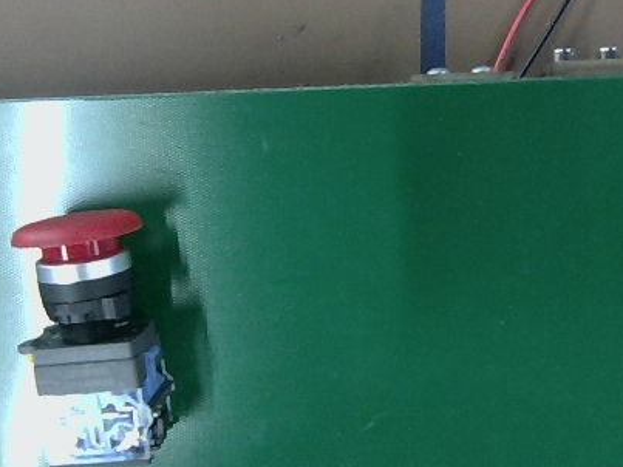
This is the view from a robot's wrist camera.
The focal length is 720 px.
sensor-to-red-capped button at column 82, row 235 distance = 227mm.
the red-capped button at column 82, row 235 longest visible dimension = 37mm.
